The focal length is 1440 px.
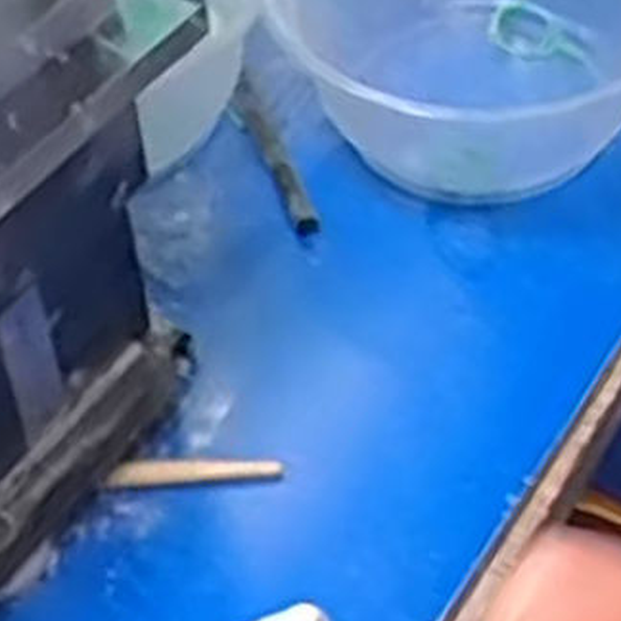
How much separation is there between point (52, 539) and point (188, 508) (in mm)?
36

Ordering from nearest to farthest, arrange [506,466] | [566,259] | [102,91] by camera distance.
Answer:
[102,91], [506,466], [566,259]

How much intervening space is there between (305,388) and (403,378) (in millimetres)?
29

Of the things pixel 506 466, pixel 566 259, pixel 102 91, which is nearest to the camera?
pixel 102 91

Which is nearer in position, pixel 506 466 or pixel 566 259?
pixel 506 466

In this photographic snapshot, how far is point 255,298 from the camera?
0.440 m

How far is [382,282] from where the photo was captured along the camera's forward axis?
0.444 m

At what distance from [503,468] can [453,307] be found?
0.062 meters

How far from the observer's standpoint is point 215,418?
0.413m

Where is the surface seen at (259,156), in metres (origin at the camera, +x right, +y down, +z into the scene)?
(-0.017, -0.051, 0.474)

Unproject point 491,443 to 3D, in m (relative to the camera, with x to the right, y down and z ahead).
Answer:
(0.050, 0.036, 0.398)

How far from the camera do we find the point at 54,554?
388 millimetres

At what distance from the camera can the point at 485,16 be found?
0.504 metres

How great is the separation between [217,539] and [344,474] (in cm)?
3.8

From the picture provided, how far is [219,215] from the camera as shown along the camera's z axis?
0.461m

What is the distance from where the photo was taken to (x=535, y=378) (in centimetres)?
41.1

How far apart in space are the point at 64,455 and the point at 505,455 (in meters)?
0.117

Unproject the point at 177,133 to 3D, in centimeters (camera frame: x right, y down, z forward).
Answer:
(-4.4, -5.9, 48.2)

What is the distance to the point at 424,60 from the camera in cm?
49.2

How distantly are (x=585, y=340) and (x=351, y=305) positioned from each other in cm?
7.1

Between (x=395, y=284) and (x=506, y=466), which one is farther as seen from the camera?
(x=395, y=284)

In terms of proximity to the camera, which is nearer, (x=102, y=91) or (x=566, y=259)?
(x=102, y=91)

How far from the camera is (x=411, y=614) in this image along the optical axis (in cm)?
36.8
